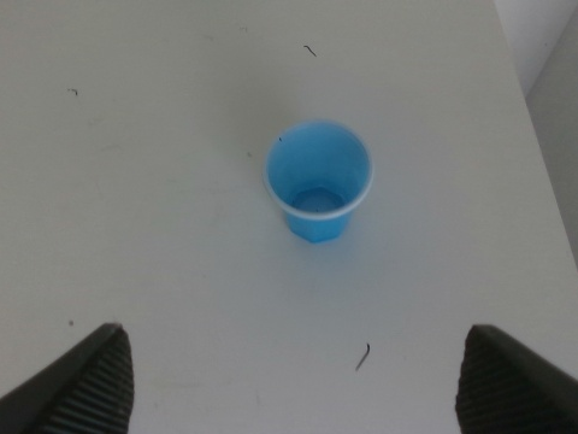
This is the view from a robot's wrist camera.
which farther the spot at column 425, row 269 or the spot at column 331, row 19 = the spot at column 331, row 19
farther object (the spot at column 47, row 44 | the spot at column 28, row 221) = the spot at column 47, row 44
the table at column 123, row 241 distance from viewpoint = 17.1 inches
